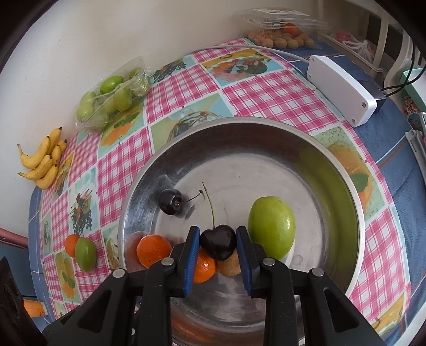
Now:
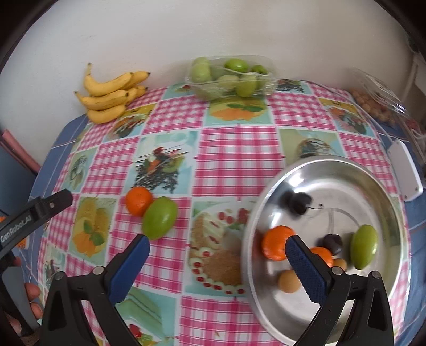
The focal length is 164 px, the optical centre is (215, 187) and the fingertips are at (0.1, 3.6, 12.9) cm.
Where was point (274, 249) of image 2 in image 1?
[144, 261]
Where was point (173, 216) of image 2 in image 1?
[92, 249]
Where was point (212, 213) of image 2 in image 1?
[113, 237]
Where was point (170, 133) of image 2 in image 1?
[81, 178]
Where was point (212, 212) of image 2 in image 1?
[113, 236]
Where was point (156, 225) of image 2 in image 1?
[85, 261]
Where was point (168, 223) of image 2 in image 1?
[90, 256]
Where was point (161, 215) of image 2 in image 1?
[83, 252]
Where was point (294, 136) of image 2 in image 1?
[166, 125]
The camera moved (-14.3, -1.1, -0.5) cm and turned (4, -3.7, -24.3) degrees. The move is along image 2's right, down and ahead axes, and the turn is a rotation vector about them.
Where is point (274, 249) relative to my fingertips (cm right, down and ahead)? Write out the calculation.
In image 1: (144, 261)
Lens distortion: too large to triangulate
Depth: about 14.2 cm
Right of the camera: about 5.6 cm
Down from the camera: about 5.9 cm
From the fingertips = (right, down, depth) - fingertips = (5.6, 5.9, 14.2) - (0.1, 3.6, 12.9) = (5.5, 2.3, 1.3) cm
Between the fingers? no
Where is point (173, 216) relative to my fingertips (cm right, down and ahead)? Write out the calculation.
In image 1: (92, 249)
Lens distortion: too large to triangulate
Depth: about 17.8 cm
Right of the camera: about -4.8 cm
Down from the camera: about 3.2 cm
From the fingertips = (right, down, depth) - fingertips = (-4.8, 3.2, 17.8) - (0.1, 3.6, 12.9) = (-4.9, -0.4, 4.9) cm
Between the fingers? no
